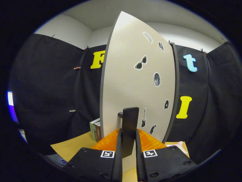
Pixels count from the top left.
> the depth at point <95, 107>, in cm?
Maybe 104.8 cm.
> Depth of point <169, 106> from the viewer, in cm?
The camera is 30.3 cm from point <169, 106>.
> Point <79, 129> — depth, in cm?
I'd estimate 105.7 cm.
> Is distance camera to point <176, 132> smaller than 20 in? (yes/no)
No
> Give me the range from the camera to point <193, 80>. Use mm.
Approximately 669 mm.
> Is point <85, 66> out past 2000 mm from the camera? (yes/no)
No
